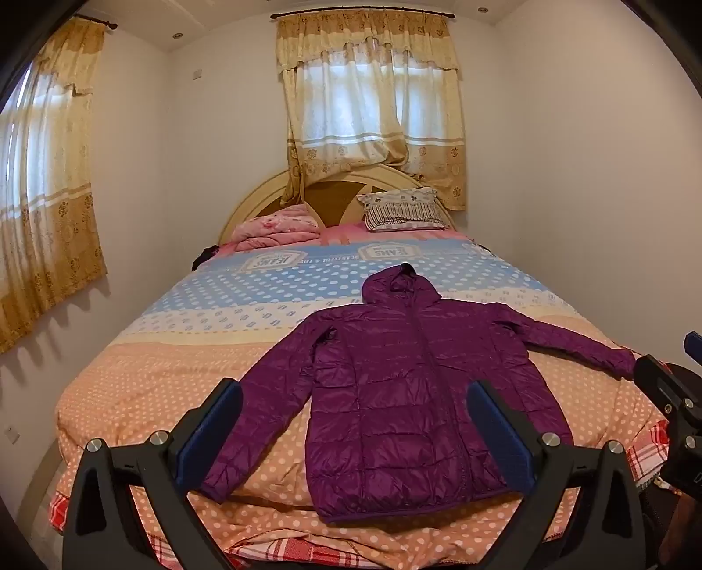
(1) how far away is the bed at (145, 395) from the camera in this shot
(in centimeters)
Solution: 43 cm
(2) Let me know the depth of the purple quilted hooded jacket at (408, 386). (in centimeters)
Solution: 43 cm
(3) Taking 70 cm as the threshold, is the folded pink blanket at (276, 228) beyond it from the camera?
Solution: Yes
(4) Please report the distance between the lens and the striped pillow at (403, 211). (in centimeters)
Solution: 176 cm
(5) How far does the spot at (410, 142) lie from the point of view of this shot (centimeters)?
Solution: 177 cm
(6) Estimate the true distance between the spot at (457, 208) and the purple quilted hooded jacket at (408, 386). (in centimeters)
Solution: 189 cm
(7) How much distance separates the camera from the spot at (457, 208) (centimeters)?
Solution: 193 cm
